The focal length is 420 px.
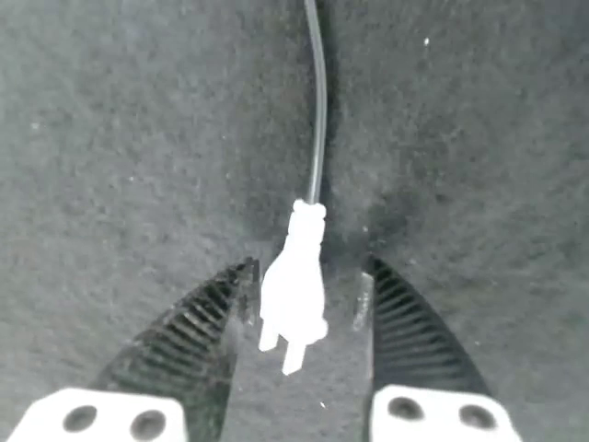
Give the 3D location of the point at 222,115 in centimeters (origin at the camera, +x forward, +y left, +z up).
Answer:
(11.1, 1.8, 2.6)

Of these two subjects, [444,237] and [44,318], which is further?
[44,318]

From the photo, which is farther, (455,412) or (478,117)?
(478,117)

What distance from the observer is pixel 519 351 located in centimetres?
14.5

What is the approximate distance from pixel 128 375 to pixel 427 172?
0.088 metres

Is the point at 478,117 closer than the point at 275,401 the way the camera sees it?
Yes

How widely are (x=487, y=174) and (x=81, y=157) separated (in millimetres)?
113

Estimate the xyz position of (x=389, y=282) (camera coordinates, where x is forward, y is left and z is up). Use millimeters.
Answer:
(113, -27, -18)

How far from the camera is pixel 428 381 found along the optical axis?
8.4 centimetres

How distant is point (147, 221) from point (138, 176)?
0.015m

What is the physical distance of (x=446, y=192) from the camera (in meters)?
0.118

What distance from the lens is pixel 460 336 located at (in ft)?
0.469

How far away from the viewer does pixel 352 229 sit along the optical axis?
12.5 cm

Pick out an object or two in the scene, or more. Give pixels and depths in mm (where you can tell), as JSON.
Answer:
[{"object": "thin grey cord", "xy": [317, 102]}, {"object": "white two-prong plug", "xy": [294, 296], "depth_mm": 115}]

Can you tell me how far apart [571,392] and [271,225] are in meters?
0.130

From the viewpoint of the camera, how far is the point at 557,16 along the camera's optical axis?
0.096 m

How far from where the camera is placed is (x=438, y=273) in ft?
0.430

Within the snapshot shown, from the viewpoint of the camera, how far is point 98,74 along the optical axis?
10.7 cm
